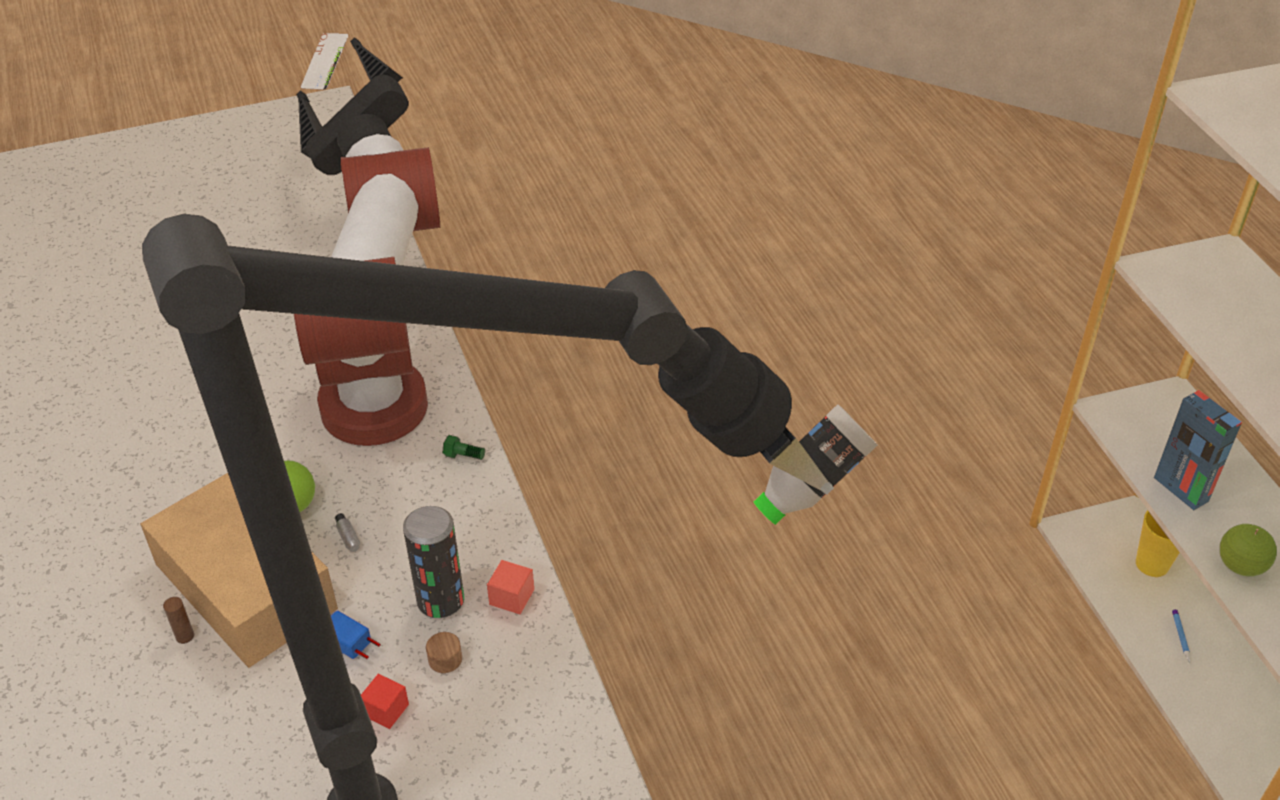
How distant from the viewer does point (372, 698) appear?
4.664ft

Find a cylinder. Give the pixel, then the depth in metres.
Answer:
[444, 652], 1.472 metres

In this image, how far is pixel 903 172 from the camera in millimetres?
3416

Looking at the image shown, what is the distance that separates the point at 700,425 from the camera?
1197 millimetres

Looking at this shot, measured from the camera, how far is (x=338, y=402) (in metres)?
1.732

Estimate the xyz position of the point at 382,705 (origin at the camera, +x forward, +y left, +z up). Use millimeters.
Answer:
(1415, 261, -309)

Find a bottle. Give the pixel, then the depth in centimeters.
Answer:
(830, 457), 127.3 centimeters

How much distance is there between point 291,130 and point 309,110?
330 mm

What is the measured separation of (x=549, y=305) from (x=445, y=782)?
591 mm

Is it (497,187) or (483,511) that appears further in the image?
(497,187)

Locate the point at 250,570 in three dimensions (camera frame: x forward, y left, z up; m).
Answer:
(1.493, 0.416, -0.182)

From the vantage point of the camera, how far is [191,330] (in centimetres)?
87.3

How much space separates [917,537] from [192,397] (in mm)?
1367

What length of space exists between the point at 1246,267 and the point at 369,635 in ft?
4.779

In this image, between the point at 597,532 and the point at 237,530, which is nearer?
the point at 237,530

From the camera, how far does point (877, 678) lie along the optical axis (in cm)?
235.7

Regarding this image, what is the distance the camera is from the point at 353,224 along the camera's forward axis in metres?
1.616

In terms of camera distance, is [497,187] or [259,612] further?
[497,187]

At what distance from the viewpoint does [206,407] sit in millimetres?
945
